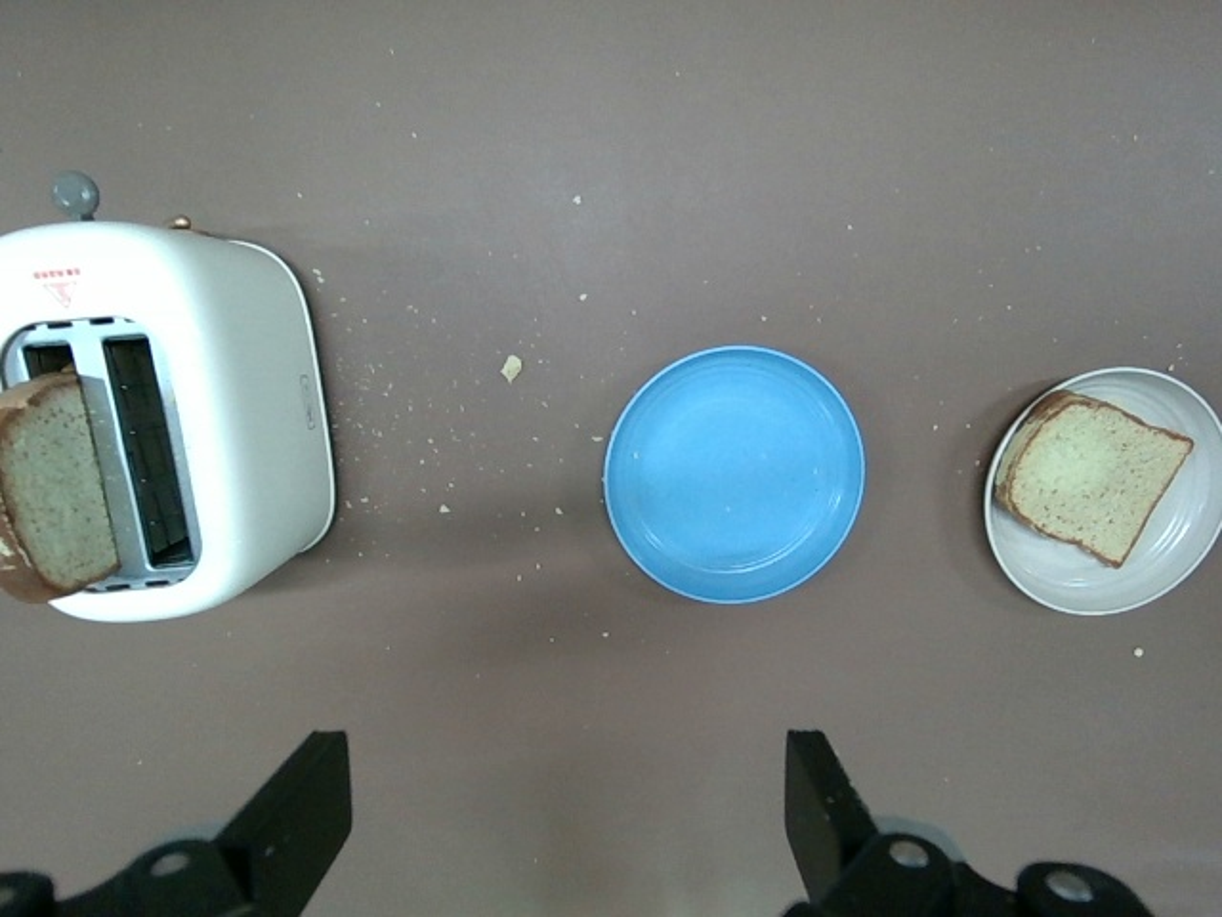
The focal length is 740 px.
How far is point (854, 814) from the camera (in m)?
0.115
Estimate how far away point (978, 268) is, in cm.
56.5
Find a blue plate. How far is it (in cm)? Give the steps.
Pixel: (736, 457)
Endpoints: (606, 474), (863, 474)
Apparent span = 863 - 606 = 257 px
Actual span: about 19.9 cm
Distance from the camera = focal length * actual span / apparent span = 740 * 19.9 / 257 = 57.3 cm
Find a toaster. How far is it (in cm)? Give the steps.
Pixel: (180, 325)
Endpoints: (133, 223), (200, 609)
Apparent span = sqrt((200 - 133)^2 + (609 - 223)^2) = 392 px
Actual span: about 21.4 cm
Distance from the camera = focal length * actual span / apparent span = 740 * 21.4 / 392 = 40.4 cm
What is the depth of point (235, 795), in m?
0.616
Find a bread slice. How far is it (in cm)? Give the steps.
Pixel: (1089, 469)
Endpoints: (1054, 538), (1118, 410)
Apparent span = sqrt((1118 - 1054)^2 + (538 - 410)^2) = 143 px
Actual span: about 10.7 cm
Distance from the camera = focal length * actual span / apparent span = 740 * 10.7 / 143 = 55.4 cm
